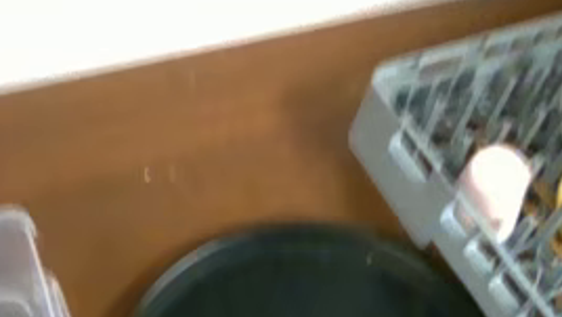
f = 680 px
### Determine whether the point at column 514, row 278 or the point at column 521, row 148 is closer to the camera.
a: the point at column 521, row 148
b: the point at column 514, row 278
b

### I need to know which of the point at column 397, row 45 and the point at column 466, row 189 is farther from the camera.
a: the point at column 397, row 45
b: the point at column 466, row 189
a

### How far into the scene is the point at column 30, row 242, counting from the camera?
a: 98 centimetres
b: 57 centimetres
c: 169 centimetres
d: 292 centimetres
b

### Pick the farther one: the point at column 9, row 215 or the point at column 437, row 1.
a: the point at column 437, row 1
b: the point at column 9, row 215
a

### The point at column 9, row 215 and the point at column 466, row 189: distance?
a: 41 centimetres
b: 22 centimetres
a

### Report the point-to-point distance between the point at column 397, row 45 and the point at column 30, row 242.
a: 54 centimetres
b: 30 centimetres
a

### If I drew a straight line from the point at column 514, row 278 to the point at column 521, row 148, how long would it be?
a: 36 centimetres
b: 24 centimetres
b

